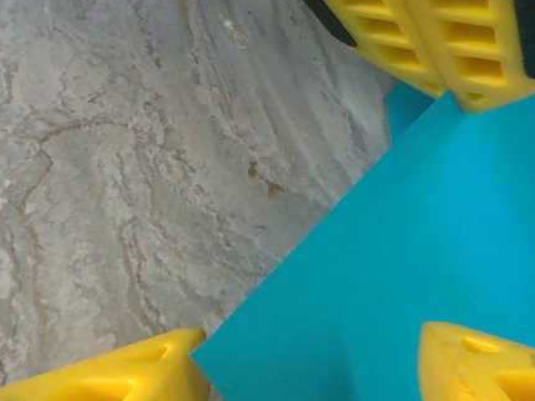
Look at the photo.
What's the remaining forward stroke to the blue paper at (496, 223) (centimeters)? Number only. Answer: 3.7
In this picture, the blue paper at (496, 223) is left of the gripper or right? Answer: right
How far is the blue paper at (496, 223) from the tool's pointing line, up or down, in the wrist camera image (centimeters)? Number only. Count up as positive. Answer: 0.5
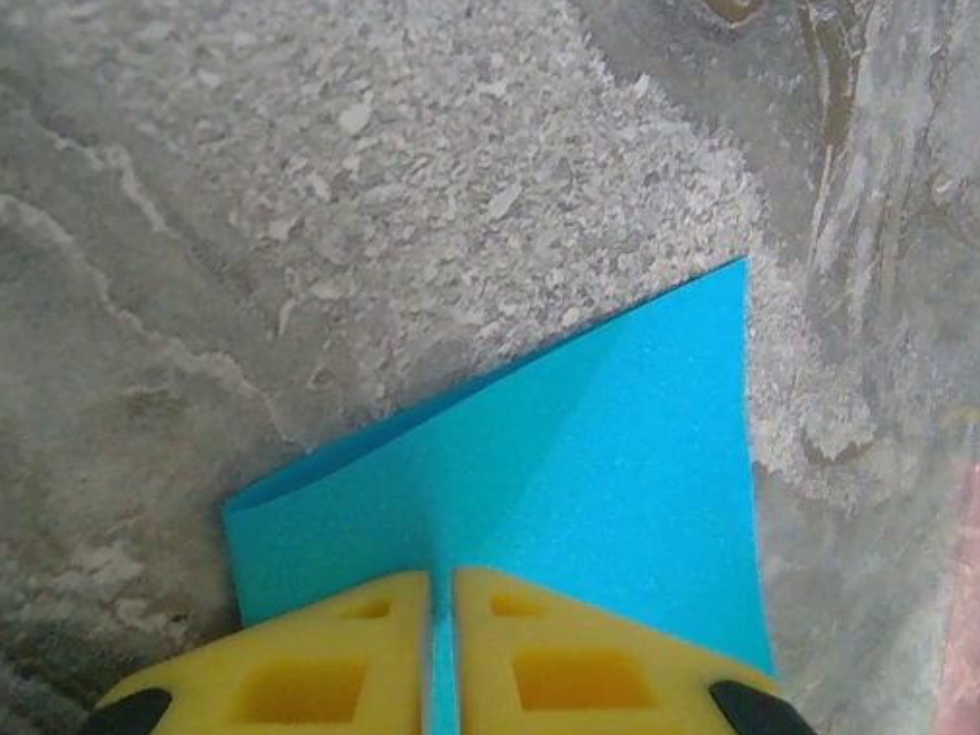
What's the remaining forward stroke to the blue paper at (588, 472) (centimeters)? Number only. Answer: 2.1
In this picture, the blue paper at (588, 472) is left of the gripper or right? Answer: right
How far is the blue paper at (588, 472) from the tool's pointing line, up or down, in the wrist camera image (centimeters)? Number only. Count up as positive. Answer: 0.5
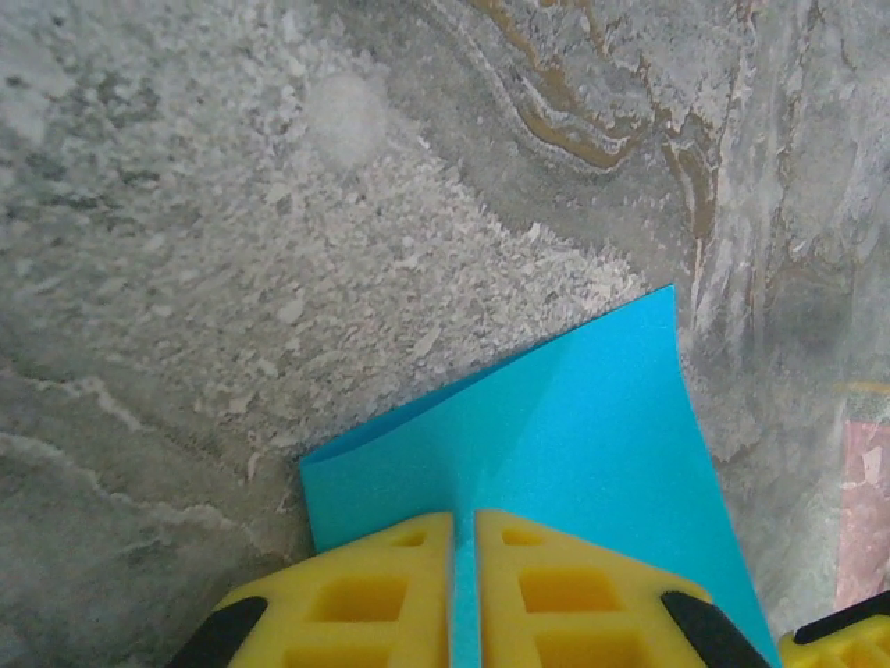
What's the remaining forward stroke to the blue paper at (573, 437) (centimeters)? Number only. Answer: 2.3
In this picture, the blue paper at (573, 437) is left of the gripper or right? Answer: right
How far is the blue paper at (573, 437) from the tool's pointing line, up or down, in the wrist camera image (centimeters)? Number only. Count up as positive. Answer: 0.5
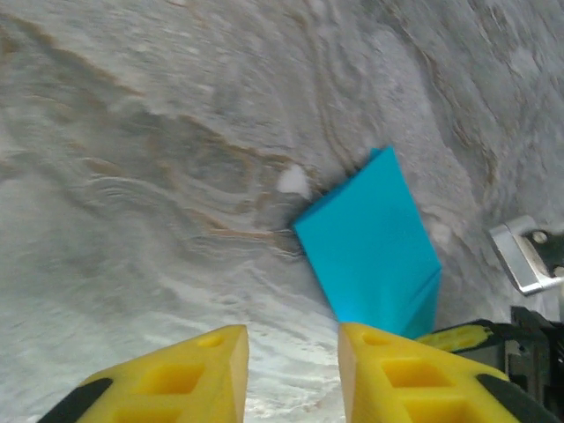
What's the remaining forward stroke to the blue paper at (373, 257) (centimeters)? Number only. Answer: 11.6
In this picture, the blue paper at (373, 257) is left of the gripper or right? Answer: right
